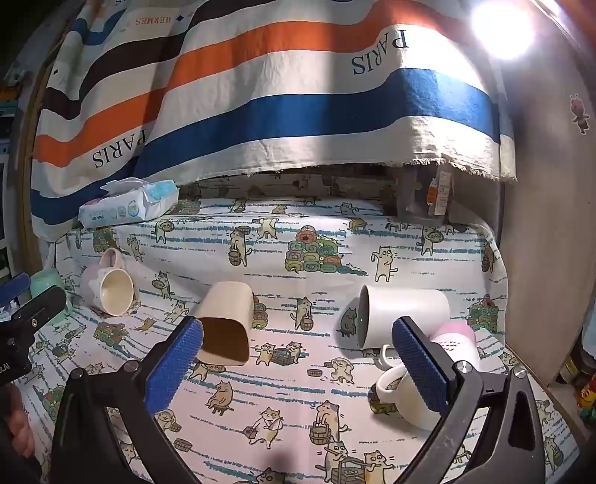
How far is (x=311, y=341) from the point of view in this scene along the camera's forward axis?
0.926 feet

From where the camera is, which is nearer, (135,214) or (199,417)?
(199,417)

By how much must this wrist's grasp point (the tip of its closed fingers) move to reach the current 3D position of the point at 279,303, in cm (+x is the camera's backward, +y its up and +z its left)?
(-19.3, -3.9, 2.9)

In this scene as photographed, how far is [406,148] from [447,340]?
199mm

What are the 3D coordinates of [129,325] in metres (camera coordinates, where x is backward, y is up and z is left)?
(-0.275, -0.117, 0.268)

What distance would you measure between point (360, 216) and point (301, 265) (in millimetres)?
109

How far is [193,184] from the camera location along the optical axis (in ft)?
1.41

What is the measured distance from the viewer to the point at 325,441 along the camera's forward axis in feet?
0.45

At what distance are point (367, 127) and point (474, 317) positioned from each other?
342 mm

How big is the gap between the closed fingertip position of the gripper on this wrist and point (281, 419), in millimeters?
120

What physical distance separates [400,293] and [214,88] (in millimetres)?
404

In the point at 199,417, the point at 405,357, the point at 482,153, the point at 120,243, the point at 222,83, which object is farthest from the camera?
the point at 120,243

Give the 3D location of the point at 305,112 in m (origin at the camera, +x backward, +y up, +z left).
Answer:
(-0.277, 0.194, -0.010)

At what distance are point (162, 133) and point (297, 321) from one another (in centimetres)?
38.6

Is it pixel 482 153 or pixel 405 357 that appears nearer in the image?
pixel 405 357

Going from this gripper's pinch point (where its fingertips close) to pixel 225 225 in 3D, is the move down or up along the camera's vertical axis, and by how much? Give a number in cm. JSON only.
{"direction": "up", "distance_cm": 7.2}

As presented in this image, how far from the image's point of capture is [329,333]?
0.984 feet

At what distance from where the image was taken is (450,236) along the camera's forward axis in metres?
0.28

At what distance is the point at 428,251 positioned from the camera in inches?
11.17

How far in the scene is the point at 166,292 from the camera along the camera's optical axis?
0.34 meters

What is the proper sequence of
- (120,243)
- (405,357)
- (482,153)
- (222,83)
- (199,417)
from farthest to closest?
(120,243) → (222,83) → (482,153) → (199,417) → (405,357)

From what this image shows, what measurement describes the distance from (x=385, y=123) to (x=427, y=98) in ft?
0.24

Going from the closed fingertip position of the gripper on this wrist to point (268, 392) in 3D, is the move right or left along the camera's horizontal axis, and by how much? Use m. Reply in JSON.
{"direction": "left", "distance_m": 0.031}

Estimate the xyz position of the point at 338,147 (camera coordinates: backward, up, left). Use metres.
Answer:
(-0.299, 0.149, -0.057)

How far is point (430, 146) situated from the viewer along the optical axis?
0.19 meters

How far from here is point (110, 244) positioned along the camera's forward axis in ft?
1.05
